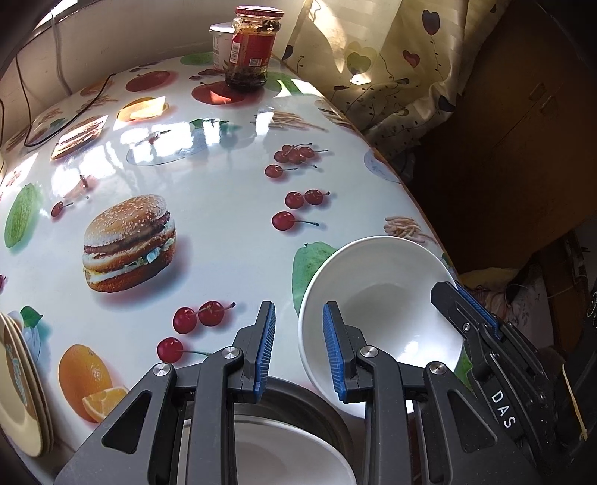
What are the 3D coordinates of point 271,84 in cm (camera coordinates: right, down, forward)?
(-4.1, -27.0, 30.0)

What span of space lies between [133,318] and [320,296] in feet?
0.447

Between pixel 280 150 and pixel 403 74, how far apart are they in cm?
42.0

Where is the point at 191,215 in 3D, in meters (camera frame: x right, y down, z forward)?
(-0.089, -0.029, 0.177)

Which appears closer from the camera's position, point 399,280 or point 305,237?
point 399,280

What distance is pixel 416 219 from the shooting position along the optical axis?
9.66 inches

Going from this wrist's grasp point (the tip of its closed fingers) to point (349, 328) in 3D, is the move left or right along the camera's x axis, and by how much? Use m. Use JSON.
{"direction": "right", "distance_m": 0.023}

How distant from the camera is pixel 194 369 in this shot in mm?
70

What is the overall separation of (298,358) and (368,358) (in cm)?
9.4

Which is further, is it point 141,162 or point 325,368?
point 141,162

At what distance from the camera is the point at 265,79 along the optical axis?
10.83 inches

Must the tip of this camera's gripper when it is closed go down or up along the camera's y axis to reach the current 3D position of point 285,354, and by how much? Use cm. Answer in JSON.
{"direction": "down", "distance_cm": 4.1}

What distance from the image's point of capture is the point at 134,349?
0.404 feet

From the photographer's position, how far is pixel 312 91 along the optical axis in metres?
0.314

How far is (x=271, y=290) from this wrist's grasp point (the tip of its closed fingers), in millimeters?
45

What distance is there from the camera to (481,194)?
24.44 inches

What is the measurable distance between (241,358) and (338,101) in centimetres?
51.1

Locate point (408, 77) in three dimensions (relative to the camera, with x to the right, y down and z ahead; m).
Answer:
(0.260, -0.405, 0.374)

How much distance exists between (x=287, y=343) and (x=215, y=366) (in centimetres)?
9.7

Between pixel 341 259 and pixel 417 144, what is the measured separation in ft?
2.887

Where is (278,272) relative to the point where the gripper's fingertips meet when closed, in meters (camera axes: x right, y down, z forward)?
(-0.014, -0.017, 0.048)

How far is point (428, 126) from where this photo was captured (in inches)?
16.11

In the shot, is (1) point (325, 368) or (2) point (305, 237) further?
(2) point (305, 237)

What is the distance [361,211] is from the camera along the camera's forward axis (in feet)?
0.740

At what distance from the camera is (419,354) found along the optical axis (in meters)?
0.134

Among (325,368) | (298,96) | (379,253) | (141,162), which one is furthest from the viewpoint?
(298,96)

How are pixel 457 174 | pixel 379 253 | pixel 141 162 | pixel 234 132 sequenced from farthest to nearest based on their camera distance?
1. pixel 457 174
2. pixel 234 132
3. pixel 141 162
4. pixel 379 253
